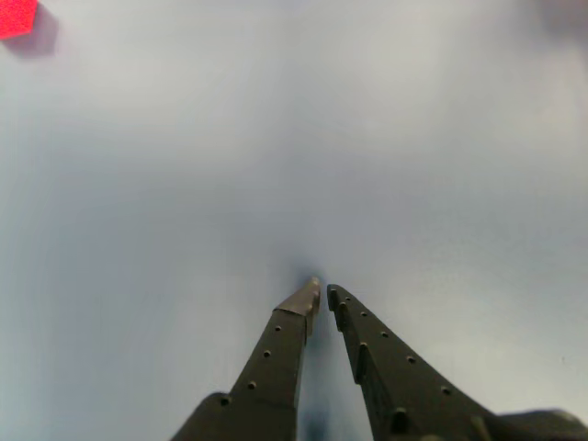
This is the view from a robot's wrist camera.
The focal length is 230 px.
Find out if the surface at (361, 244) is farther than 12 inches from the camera no
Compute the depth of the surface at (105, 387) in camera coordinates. From the viewpoint of this photo, the surface at (105, 387) is 12.0 centimetres away.
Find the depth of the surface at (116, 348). From where the picture was taken, the surface at (116, 348) is about 12.2 centimetres away.
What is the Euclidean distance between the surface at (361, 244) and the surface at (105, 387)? The surface at (361, 244) and the surface at (105, 387) sit about 15.8 centimetres from each other.
